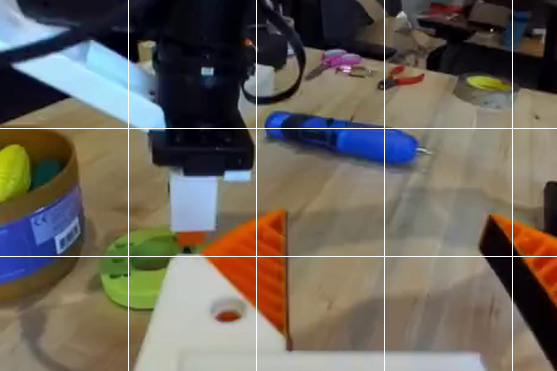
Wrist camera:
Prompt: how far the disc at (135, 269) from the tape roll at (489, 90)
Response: 26.4in.

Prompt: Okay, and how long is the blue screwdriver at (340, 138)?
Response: 8.0in.

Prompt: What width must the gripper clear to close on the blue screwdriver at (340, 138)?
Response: 1.7in.

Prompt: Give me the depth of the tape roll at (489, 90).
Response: 30.1in.

